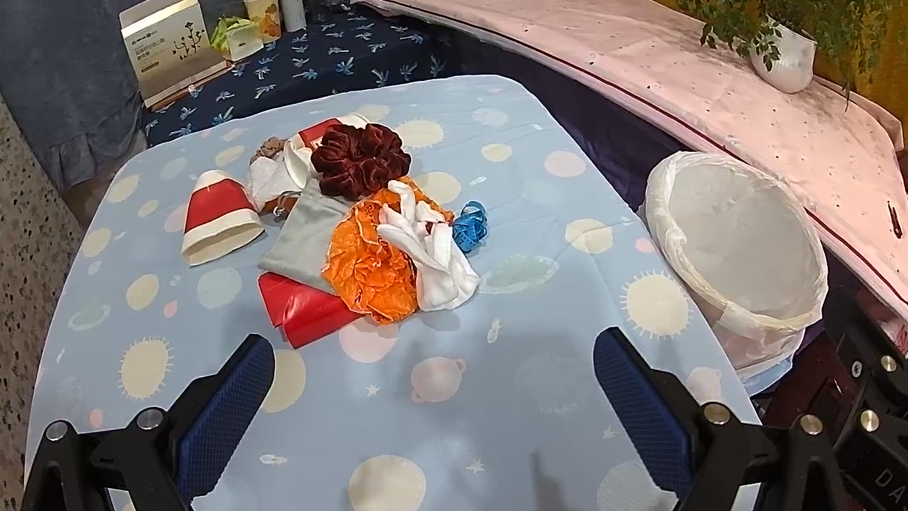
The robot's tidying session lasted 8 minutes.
In this image, which is closer: the orange crumpled wrapper at (369, 260) or the blue sun-print cloth at (430, 429)? Reply in plain English. Answer: In the comparison between the orange crumpled wrapper at (369, 260) and the blue sun-print cloth at (430, 429), the closer to the camera is the blue sun-print cloth.
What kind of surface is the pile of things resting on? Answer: A table with a pale blue, planet-patterned cover
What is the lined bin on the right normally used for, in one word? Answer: Trash
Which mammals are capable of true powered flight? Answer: Bats
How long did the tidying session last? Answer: 8 minutes
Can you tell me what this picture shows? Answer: Two dark gripper jaws reach over a table where paper cups, crumpled wrapping, cloth and a scrunchie are heaped together, with a lined bin standing beside it.
Tell me how wide the dark red scrunchie at (359, 164) is. Reply in plain English. Answer: The span of the dark red scrunchie at (359, 164) from edge to edge is 84 mm.
